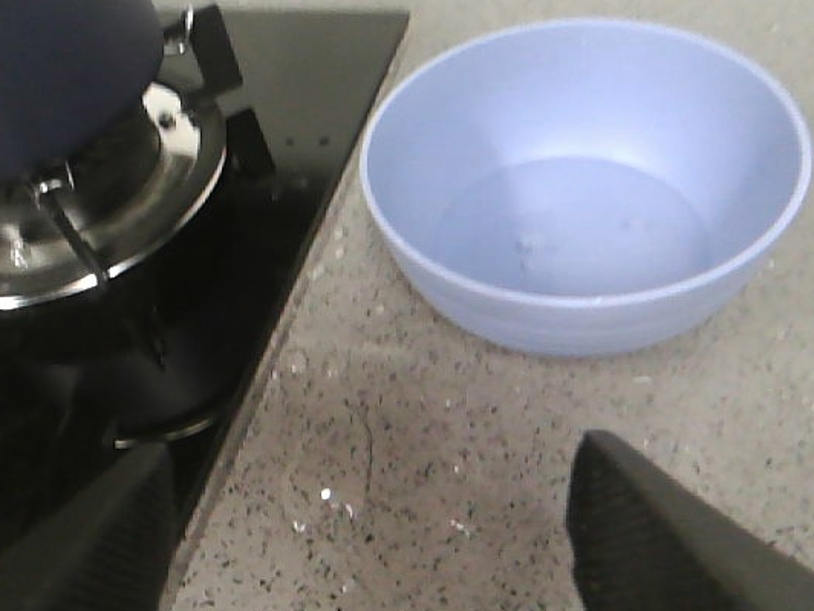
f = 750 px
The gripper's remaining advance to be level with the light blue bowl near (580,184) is 21.8 cm.
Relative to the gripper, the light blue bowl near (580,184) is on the right.
